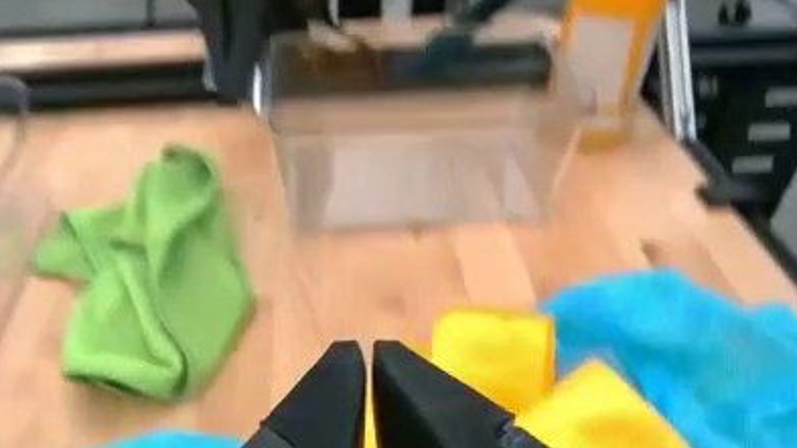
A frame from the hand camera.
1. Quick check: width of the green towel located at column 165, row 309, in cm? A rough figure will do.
12cm.
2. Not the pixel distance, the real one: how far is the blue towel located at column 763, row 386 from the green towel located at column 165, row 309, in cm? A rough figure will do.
36cm.
